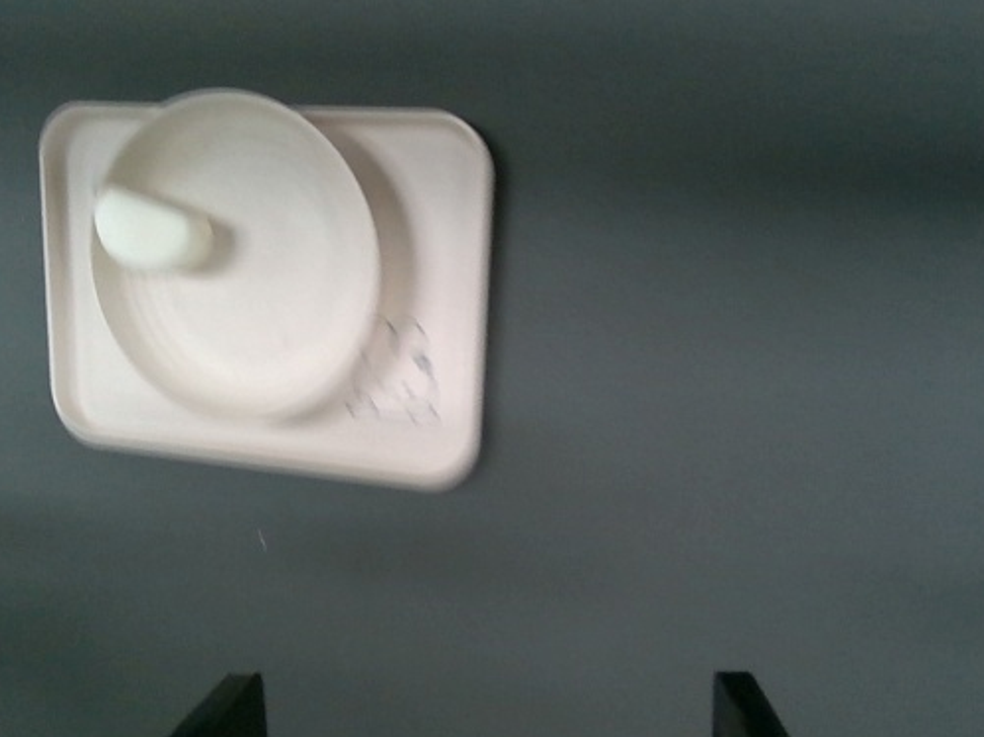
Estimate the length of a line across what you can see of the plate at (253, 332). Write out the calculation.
Real size ≈ 19.8 cm
Edges: (235, 91), (235, 415)
Size in pixels = 415 − 91 = 324 px
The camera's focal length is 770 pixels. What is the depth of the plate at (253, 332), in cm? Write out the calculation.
Depth = focal length × real size / size in pixels = 770 × 19.8 / 324 = 47.1 cm
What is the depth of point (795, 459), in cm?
44.3
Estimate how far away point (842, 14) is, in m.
0.40
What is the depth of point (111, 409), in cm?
53.2
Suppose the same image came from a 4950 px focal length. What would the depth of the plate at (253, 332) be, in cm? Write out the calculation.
Depth = focal length × real size / size in pixels = 4950 × 19.8 / 324 = 302.5 cm
